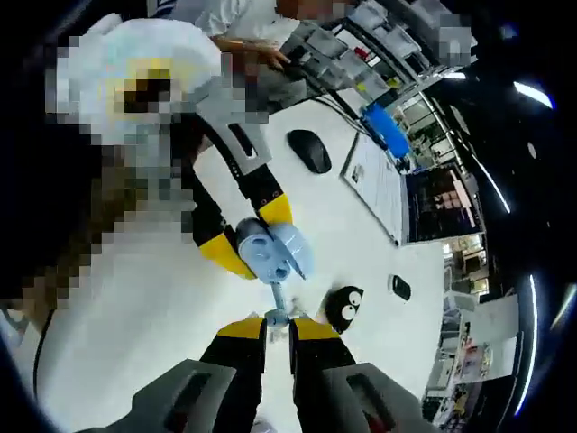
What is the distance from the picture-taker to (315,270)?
0.874 feet

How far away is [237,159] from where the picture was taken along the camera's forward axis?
0.105 meters

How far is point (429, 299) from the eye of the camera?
1.787ft

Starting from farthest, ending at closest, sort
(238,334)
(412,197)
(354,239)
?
(412,197)
(354,239)
(238,334)

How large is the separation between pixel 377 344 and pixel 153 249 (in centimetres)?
41.7

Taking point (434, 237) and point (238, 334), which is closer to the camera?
point (238, 334)

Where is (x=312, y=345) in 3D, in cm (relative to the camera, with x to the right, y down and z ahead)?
(1.4, 5.3, 7.4)

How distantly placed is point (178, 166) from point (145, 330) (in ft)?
0.518

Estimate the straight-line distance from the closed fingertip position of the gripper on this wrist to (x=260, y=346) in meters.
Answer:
0.059

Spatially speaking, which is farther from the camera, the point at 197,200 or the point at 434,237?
the point at 434,237

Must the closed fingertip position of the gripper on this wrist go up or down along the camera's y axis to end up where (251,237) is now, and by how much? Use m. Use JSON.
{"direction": "up", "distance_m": 0.050}

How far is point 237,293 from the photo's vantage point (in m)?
0.197

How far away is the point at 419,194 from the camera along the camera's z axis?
18.99 inches

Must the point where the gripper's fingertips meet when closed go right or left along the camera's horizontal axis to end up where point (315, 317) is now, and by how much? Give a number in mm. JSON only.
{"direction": "right", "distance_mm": 36}

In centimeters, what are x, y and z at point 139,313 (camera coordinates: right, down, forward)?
(-13.9, 8.3, 13.3)

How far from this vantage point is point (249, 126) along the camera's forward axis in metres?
0.101

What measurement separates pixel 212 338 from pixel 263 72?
2.320ft

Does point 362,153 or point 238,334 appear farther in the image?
point 362,153

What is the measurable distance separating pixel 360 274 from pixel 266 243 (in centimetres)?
26.6

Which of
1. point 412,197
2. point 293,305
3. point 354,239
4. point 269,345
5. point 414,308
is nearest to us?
point 269,345

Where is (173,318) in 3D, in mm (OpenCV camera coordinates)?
(-107, 90, 152)

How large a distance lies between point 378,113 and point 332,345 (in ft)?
3.077

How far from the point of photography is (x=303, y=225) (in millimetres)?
278

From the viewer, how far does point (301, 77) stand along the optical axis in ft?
1.695

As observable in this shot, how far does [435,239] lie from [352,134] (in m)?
0.392

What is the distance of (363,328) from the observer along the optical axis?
29.1cm

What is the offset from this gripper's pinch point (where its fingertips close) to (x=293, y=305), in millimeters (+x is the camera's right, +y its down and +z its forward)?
(4, 43, 102)
